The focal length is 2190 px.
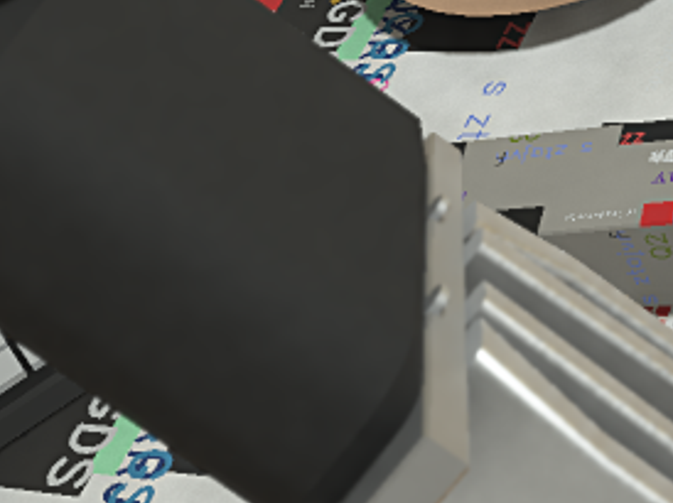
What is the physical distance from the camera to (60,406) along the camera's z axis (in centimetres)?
75.0

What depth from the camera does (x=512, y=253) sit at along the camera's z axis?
28.9 cm

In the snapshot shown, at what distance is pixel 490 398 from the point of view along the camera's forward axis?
252 mm

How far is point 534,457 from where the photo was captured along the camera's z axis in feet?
0.825

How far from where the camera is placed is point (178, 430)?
0.234 m

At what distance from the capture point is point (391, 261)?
253 mm

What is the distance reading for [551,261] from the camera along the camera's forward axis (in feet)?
0.994
